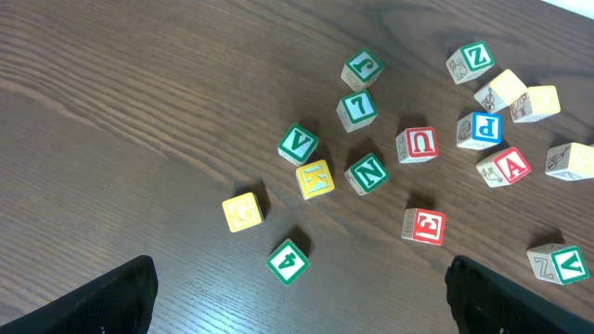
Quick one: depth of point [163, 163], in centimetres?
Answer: 31.7 centimetres
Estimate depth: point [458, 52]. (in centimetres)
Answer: 32.1 centimetres
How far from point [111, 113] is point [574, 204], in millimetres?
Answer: 509 millimetres
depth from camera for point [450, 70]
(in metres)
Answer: 0.342 metres
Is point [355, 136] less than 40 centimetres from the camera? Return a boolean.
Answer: true
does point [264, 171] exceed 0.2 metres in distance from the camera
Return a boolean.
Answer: true
